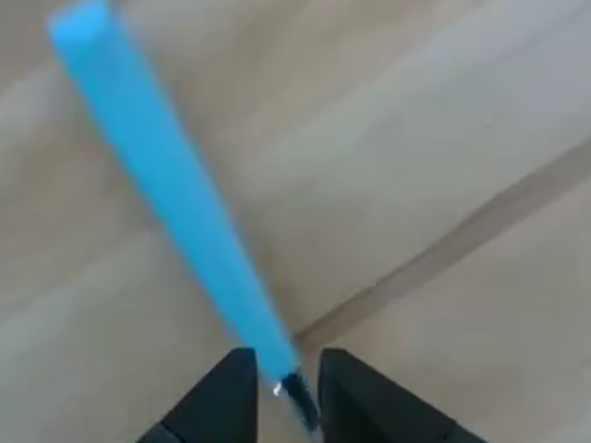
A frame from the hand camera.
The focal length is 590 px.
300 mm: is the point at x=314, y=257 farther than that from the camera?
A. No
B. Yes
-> A
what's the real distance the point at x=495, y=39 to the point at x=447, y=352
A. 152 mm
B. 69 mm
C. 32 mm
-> B
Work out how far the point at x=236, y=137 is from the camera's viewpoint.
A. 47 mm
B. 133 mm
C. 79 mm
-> B
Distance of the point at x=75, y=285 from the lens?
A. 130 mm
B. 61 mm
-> A
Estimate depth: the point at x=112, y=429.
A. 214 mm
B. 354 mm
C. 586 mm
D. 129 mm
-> D
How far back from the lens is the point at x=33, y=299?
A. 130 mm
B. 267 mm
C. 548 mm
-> A
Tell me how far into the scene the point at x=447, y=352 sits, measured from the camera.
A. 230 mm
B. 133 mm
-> B
